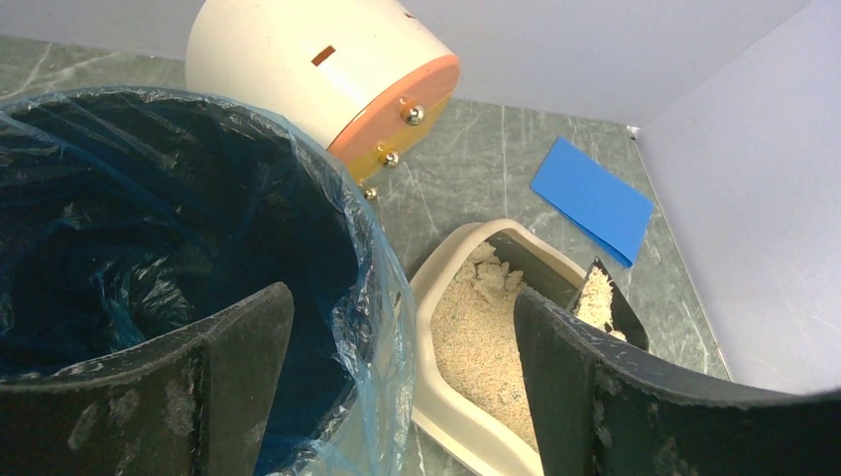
<question>Where is the litter box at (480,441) left-right relative to the gripper fingers, and how far?</question>
<answer>Looks like 6.9 centimetres to the right.</answer>
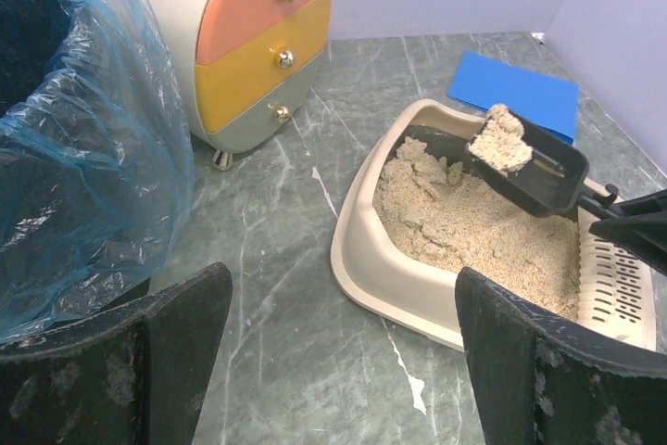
<question>Where is the litter box at (401,287) left-right relative to the gripper fingers, and how far?</question>
<answer>Looks like 4.6 centimetres to the right.</answer>
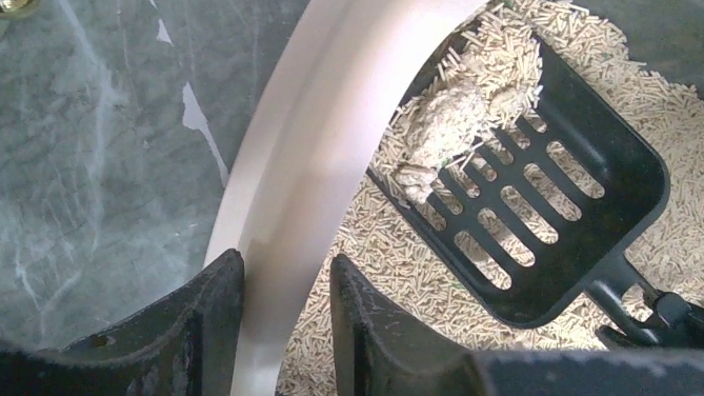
<question>Where is the black slotted scoop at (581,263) left-right relative to the gripper fingers, and how far?</question>
<answer>Looks like 12.5 centimetres to the right.</answer>
